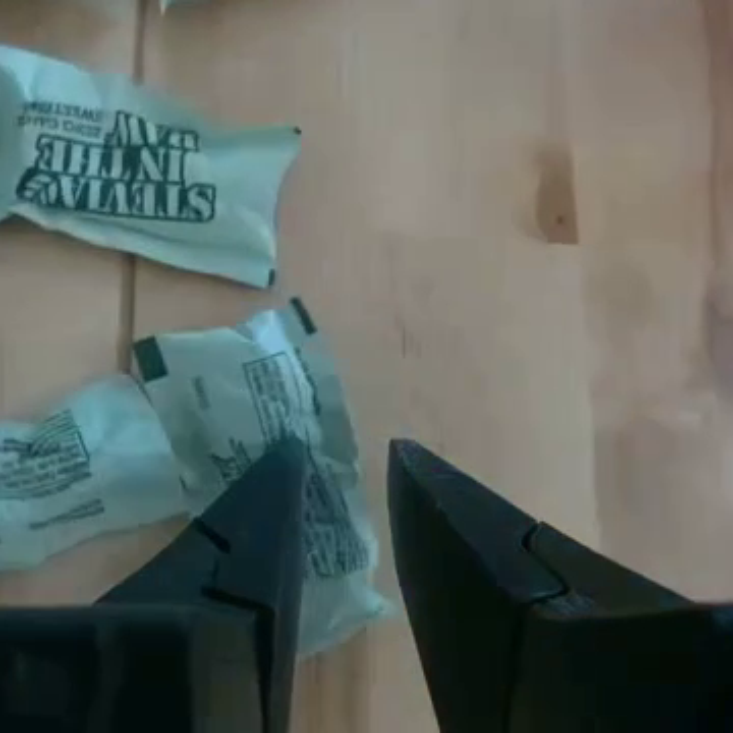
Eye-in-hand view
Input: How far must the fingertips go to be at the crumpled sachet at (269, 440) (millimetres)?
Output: 16 mm
